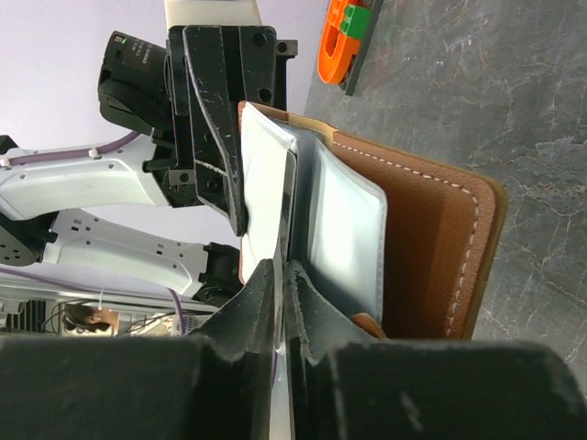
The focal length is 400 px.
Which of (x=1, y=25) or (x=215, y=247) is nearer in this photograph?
(x=215, y=247)

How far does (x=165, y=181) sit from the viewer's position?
1.189 ft

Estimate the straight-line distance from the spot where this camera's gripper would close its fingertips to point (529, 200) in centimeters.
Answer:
13.5

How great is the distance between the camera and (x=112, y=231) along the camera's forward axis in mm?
493

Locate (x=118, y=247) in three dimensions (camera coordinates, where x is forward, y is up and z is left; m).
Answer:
(0.490, -0.034, 0.219)

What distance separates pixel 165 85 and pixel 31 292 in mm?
776

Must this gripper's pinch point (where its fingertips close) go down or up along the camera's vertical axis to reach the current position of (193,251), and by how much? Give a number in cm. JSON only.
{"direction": "down", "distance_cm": 2.6}

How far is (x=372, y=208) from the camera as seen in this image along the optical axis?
0.321 feet

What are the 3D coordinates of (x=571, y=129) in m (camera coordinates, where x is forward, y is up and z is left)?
(0.181, 0.041, -0.126)

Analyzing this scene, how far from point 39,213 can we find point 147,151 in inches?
5.81

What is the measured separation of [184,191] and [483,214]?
0.32 meters

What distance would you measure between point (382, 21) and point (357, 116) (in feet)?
0.33

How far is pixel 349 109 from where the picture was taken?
485 mm

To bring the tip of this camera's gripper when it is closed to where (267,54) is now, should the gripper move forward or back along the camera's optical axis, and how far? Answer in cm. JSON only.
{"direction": "forward", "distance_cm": 7.7}

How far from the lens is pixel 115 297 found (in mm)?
887

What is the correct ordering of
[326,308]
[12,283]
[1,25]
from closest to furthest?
[326,308]
[1,25]
[12,283]

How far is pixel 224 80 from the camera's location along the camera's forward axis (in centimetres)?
21.8

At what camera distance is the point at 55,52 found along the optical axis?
2.320 ft

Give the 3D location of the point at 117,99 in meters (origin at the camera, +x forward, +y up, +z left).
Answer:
(0.298, 0.092, 0.134)

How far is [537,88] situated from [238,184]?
0.16 metres

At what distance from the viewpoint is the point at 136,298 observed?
90.0 cm

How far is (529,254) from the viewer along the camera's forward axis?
19.4 centimetres

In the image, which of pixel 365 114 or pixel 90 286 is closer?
pixel 365 114

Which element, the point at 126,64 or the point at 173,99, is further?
the point at 126,64

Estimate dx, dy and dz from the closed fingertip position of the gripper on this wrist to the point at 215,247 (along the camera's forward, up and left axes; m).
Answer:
(0.414, -0.021, 0.105)

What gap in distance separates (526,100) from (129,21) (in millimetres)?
719

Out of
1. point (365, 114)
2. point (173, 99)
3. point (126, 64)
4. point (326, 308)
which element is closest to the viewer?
point (326, 308)
